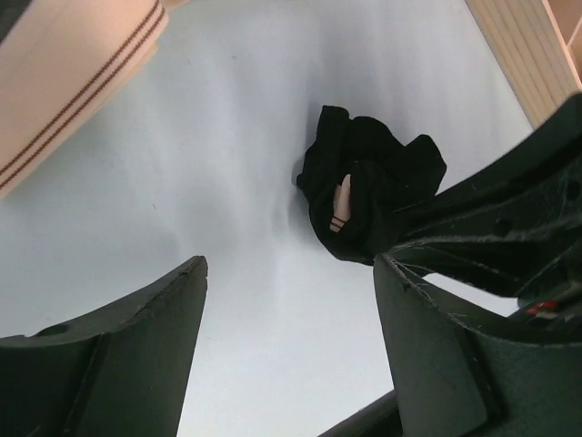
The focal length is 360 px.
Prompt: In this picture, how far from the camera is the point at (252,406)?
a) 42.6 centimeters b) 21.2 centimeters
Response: b

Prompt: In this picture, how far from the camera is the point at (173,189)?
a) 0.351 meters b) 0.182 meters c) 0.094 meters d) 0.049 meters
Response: b

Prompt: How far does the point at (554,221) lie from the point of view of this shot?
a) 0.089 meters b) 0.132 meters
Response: b

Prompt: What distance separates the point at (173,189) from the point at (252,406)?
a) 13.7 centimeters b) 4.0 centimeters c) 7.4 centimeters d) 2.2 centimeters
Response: a

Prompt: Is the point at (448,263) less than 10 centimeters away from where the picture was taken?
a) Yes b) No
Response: b

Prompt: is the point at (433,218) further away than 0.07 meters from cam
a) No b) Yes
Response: b

